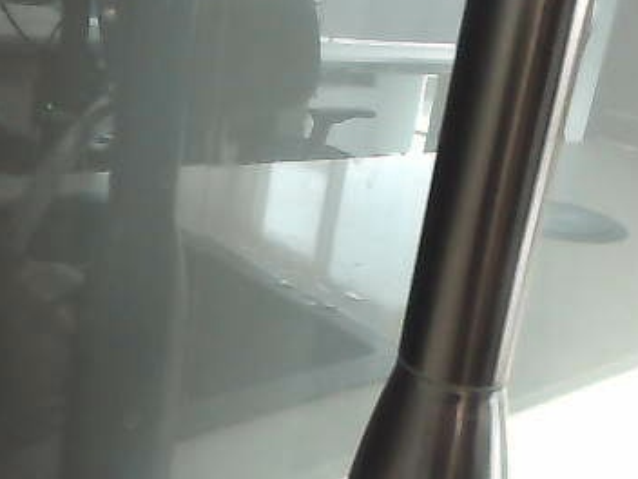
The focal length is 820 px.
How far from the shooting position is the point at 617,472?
434mm

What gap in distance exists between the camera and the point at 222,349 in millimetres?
239

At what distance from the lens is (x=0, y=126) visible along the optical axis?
172mm

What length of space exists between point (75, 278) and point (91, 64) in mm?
52

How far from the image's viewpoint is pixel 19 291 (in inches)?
7.37

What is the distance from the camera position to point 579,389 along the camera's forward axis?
1.359 feet

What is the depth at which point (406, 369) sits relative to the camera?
0.614ft

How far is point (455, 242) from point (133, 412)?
10.4 centimetres

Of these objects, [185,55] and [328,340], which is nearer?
[185,55]

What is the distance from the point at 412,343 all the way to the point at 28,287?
9.0 cm

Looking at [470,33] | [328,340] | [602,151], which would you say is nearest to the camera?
[470,33]

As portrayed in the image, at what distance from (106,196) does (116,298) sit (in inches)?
1.11

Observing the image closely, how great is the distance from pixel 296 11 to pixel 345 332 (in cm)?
10.8

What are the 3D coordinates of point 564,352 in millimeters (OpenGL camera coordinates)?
(115, -53, -403)

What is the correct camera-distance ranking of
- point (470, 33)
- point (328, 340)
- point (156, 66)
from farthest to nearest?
point (328, 340) > point (156, 66) > point (470, 33)

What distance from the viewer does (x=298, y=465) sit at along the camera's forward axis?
0.280 m

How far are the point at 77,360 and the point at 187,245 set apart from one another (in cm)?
4.1

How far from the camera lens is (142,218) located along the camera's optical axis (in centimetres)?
20.4

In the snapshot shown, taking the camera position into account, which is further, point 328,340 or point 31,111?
point 328,340

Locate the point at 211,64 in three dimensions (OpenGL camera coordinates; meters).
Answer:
(-0.027, 0.044, -0.203)

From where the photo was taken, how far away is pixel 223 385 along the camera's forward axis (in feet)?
0.799

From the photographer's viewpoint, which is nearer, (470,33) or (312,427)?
(470,33)

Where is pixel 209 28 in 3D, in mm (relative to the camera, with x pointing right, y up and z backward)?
(-27, 52, -199)
